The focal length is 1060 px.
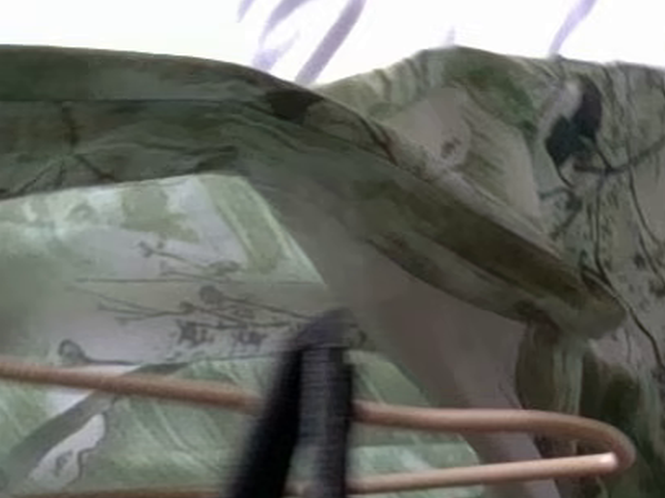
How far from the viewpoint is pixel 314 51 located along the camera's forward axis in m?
0.560

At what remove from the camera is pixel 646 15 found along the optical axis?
44.7 cm

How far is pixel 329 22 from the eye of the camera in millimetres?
561

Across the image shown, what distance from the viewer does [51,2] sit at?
686mm

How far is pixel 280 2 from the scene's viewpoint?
1.900ft
